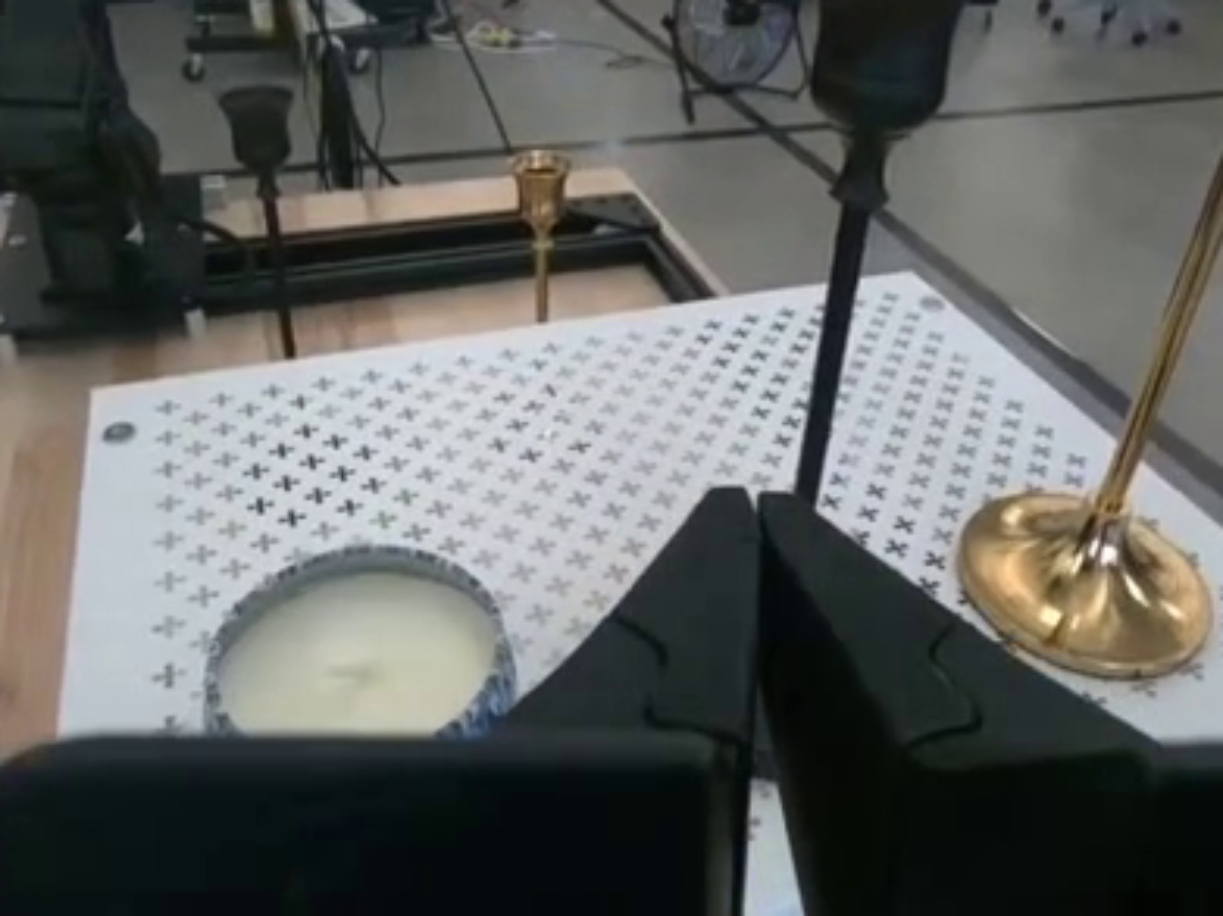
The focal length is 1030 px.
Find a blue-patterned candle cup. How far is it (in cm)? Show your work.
Location: (361, 648)
Endpoints: (214, 639), (508, 643)
Size in pixels = sqrt((508 - 214)^2 + (643 - 639)^2) = 294 px
True size: about 6.0 cm
Distance = focal length * true size / size in pixels = 1030 * 6.0 / 294 = 21.0 cm
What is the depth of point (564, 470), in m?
0.31
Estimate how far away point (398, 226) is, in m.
0.75
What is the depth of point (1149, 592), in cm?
26.6
